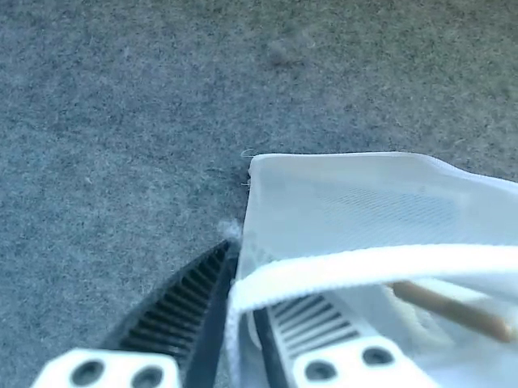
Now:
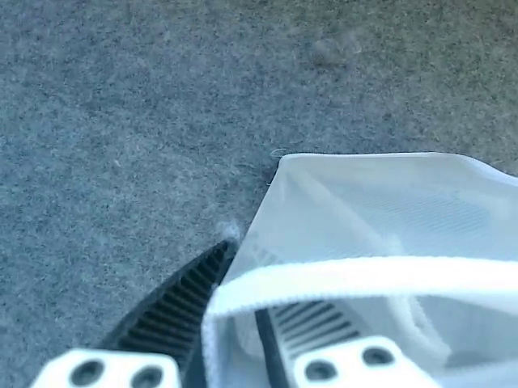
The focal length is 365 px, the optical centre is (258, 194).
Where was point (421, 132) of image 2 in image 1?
[383, 120]
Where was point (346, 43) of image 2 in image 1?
[301, 40]
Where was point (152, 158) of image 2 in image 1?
[122, 172]
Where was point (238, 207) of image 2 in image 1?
[211, 211]
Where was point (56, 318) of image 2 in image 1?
[41, 339]
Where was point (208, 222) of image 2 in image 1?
[183, 229]
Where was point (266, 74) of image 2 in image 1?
[227, 79]
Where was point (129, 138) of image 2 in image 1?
[98, 155]
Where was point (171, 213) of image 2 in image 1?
[145, 224]
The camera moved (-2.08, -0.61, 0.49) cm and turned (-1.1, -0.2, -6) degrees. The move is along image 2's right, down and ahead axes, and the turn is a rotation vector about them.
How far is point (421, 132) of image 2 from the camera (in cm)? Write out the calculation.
Same point in image 1: (383, 120)
Lens distortion: small
Corrected for the turn = (383, 120) rotated by (1.1, 0.2, 6) degrees = (392, 126)
Shift in x = 392 - 421 = -29 px
Pixels from centre = 392 - 258 = 134 px
Depth = (focal length * move right - pixels from centre * move ahead) / shift = (365 * (-2.08) - 134 * 0.49) / (-29) = (-759.2 - 65.66) / (-29) = -824.86 / (-29) = 28.4 cm
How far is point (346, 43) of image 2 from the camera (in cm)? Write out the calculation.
Same point in image 1: (301, 40)
Lens distortion: small
Corrected for the turn = (301, 40) rotated by (1.1, 0.2, 6) degrees = (319, 37)
Shift in x = 319 - 346 = -27 px
Pixels from centre = 319 - 258 = 61 px
Depth = (focal length * move right - pixels from centre * move ahead) / shift = (365 * (-2.08) - 61 * 0.49) / (-27) = (-759.2 - 29.89) / (-27) = -789.09 / (-27) = 29.2 cm
